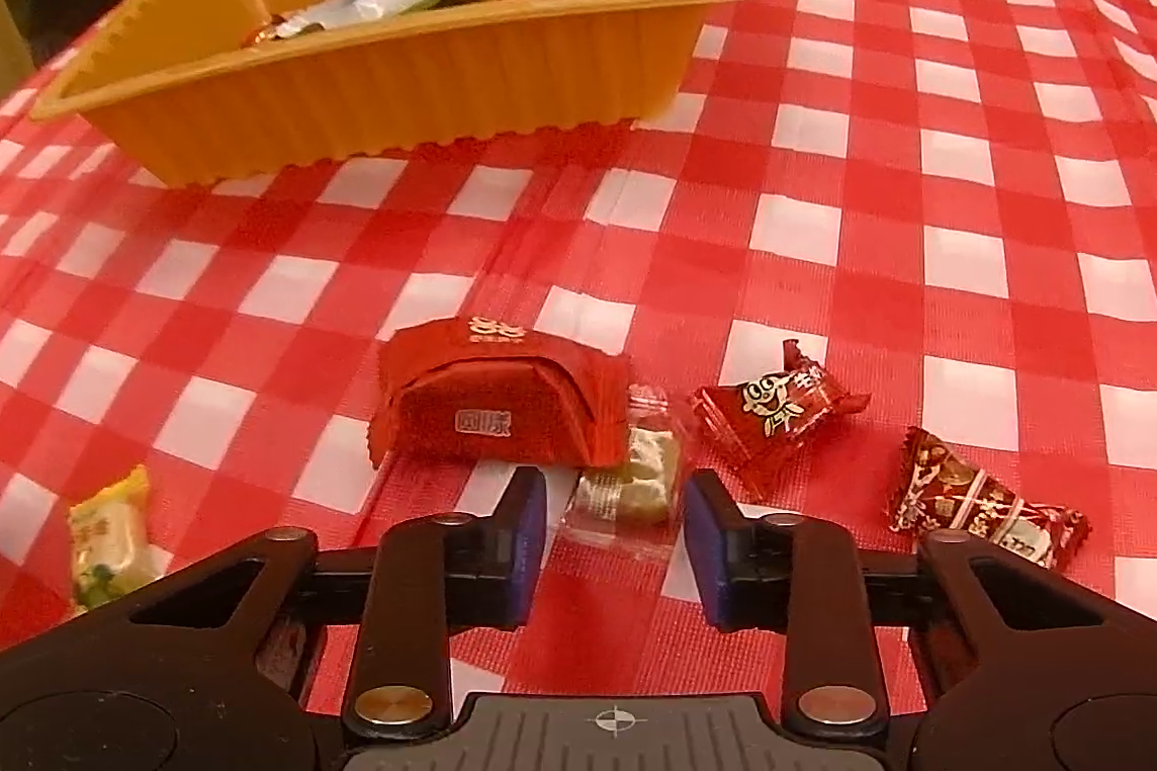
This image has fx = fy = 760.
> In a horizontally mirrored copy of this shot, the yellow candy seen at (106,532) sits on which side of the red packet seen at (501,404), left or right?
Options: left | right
right
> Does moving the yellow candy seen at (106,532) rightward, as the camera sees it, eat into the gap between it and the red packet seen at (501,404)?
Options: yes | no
yes
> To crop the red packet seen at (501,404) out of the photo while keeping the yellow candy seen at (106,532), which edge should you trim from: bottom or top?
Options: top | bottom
top
